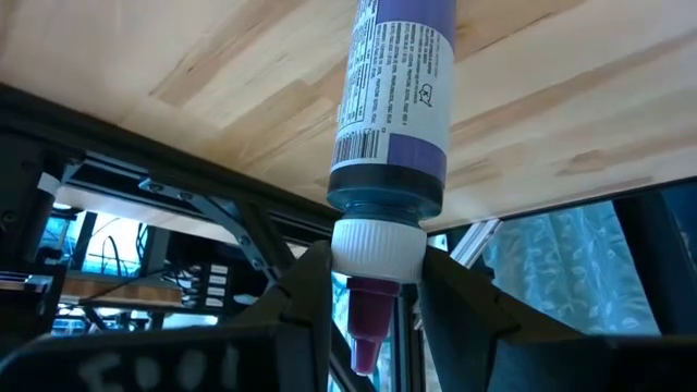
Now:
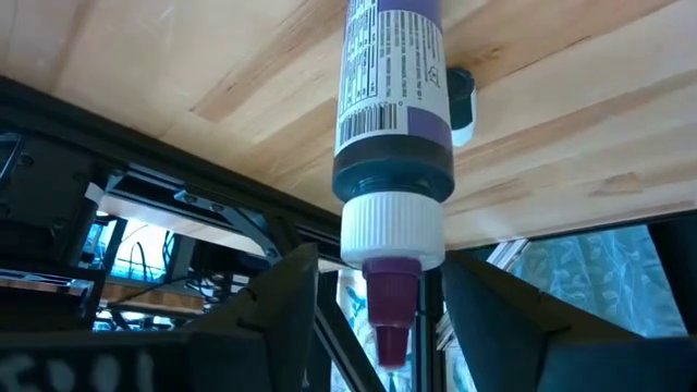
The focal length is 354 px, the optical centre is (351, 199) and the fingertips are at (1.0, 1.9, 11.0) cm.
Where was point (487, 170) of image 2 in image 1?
[458, 151]
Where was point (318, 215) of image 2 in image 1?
[291, 200]
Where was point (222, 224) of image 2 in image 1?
[192, 213]
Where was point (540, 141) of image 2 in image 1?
[508, 120]
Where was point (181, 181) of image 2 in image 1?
[144, 169]
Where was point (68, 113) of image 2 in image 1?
[12, 98]
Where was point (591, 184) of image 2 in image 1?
[558, 163]
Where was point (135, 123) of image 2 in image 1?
[90, 108]
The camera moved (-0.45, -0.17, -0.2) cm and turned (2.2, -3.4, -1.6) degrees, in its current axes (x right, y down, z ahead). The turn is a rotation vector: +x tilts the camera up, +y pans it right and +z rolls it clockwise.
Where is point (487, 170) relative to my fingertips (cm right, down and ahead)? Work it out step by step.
Match in image 1: (458, 151)
Lens distortion: small
With the camera's turn undone = (458, 151) rotated by (-2.2, 3.4, 1.6) degrees = (482, 167)
Disparity in x = 482 - 487 = -5 px, too small to triangulate
Estimated depth ≈ 23.7 cm
Right of the camera = (x - centre x) · depth / focal length = (487 - 351) · 23.7 / 354 = 9.1 cm
Down from the camera = (y - centre y) · depth / focal length = (170 - 199) · 23.7 / 354 = -1.9 cm
From the fingertips = (right, down, depth) - fingertips = (9.1, -1.9, 23.7) - (1.0, 1.9, 11.0) = (8.1, -3.8, 12.7) cm
Is that point where the fingertips would close? no
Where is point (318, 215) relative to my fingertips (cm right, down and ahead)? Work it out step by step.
Match in image 1: (291, 200)
Lens distortion: small
With the camera's turn undone = (291, 200) rotated by (-2.2, 3.4, 1.6) degrees = (312, 212)
Disparity in x = 312 - 318 = -6 px, too small to triangulate
Estimated depth ≈ 30.7 cm
Right of the camera = (x - centre x) · depth / focal length = (318 - 351) · 30.7 / 354 = -2.9 cm
Down from the camera = (y - centre y) · depth / focal length = (215 - 199) · 30.7 / 354 = 1.4 cm
From the fingertips = (right, down, depth) - fingertips = (-2.9, 1.4, 30.7) - (1.0, 1.9, 11.0) = (-3.9, -0.5, 19.7) cm
Is that point where the fingertips would close? no
